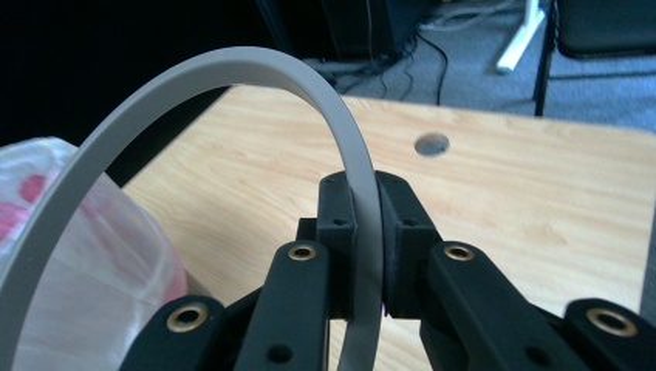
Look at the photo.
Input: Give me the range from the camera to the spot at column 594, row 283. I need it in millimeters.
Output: About 315 millimeters
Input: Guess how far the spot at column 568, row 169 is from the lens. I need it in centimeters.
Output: About 40.2 centimeters
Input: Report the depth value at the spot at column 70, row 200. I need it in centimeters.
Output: About 17.6 centimeters
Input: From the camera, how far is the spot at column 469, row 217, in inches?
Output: About 15.8 inches
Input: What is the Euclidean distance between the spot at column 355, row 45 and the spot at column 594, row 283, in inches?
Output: About 63.1 inches
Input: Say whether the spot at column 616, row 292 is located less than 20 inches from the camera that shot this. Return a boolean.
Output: True
